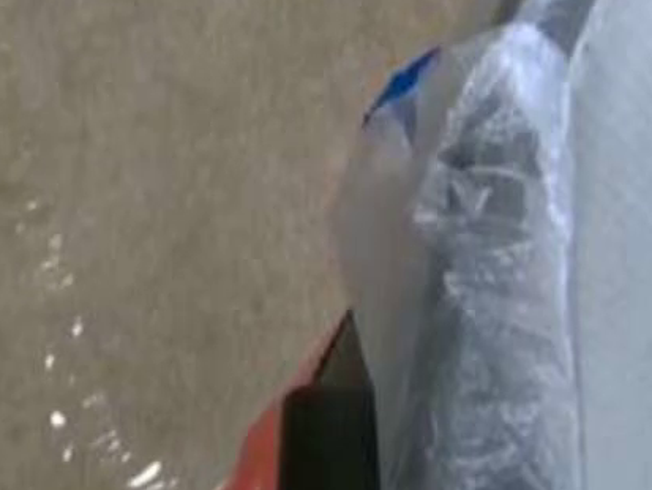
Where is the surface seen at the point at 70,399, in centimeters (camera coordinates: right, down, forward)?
(-15.5, 7.0, 46.4)

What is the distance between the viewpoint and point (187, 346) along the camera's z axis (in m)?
0.50

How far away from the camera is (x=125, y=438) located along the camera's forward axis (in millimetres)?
462

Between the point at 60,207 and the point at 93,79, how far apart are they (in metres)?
0.10

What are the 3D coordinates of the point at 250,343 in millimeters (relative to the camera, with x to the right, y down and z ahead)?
(-50, 50, 513)

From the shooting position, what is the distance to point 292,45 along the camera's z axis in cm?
66.1

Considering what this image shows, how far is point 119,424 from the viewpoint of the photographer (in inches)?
18.28

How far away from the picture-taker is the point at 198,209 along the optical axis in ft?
1.82

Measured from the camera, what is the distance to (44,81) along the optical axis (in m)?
0.58

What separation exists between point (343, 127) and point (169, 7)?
6.26 inches

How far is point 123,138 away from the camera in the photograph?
22.45 inches

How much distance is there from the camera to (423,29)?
709 mm

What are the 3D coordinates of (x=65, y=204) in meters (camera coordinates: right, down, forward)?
(-0.176, -0.019, 0.531)

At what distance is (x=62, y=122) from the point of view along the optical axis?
56.3cm
